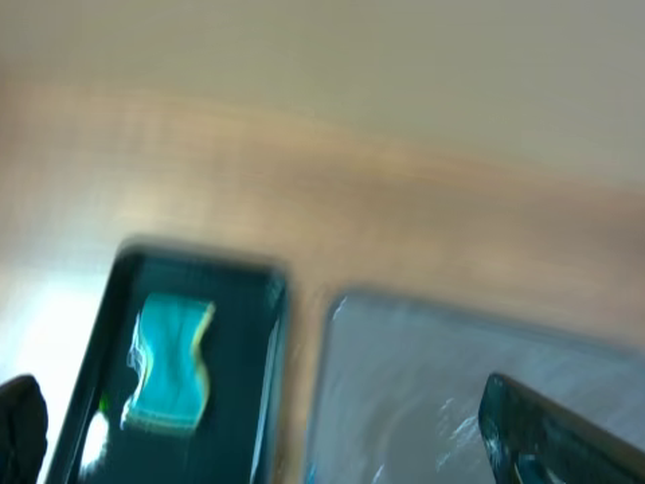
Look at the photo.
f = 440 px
After a pan to centre the sponge that goes twice as far as needed, on which side of centre does the sponge end up, right or left?
=> right
After a left-right mirror of this image, would the sponge sit in the left or right half?
=> right
